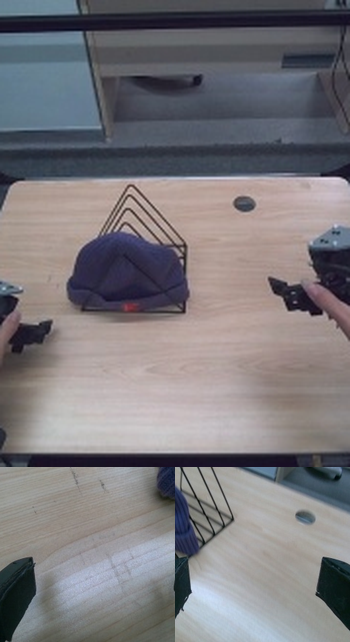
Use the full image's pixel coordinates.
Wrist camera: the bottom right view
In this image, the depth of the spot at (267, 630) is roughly 245 mm.
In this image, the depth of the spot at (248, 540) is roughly 339 mm.
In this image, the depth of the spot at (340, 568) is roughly 84 mm.
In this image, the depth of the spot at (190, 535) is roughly 258 mm.
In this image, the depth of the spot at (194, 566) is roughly 286 mm.
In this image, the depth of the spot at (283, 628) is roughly 251 mm.
